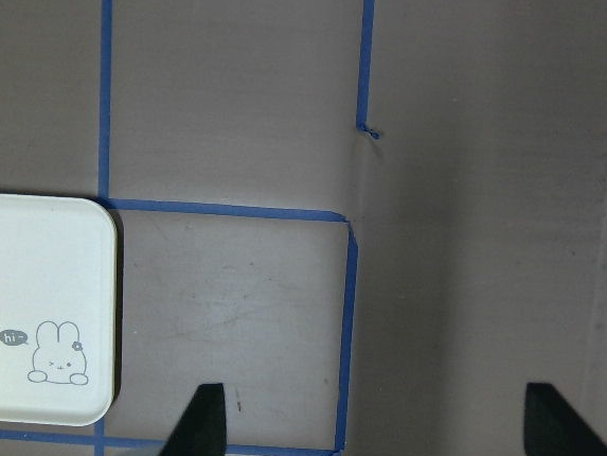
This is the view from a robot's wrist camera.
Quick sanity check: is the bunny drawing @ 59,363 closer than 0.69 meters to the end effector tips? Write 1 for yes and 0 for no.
1
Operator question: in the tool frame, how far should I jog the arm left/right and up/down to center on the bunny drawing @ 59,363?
left by 0.293 meters / down by 0.123 meters
